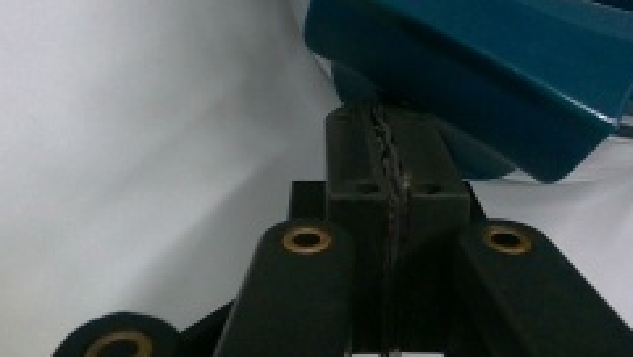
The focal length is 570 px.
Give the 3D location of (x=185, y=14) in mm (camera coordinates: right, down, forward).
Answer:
(-38, -47, 161)

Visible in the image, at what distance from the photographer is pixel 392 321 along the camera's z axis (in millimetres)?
82

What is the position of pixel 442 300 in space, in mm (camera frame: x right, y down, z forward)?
(17, 17, 81)

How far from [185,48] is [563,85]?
4.36 inches

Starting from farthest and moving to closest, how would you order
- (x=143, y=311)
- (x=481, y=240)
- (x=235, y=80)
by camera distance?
(x=235, y=80)
(x=143, y=311)
(x=481, y=240)

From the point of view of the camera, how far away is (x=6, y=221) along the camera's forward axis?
0.133m

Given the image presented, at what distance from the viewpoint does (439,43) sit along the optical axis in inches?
3.01

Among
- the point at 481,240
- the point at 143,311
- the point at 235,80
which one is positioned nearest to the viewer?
the point at 481,240

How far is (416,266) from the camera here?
0.257ft

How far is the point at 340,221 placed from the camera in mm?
77

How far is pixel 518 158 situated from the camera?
0.085 m

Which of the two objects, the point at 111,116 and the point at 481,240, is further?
the point at 111,116

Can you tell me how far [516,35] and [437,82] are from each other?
0.043 ft

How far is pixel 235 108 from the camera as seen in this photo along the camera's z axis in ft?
0.495

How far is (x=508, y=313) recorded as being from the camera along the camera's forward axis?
59 millimetres

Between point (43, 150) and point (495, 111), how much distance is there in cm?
11.1

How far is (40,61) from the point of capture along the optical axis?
150 mm

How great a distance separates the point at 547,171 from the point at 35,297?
109mm

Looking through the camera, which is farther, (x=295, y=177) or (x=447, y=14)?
(x=295, y=177)

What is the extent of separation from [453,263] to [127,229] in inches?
3.45

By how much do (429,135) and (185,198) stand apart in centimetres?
7.4

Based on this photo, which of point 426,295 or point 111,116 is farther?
point 111,116

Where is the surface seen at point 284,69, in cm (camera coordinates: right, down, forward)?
(-0.9, -3.0, 15.7)
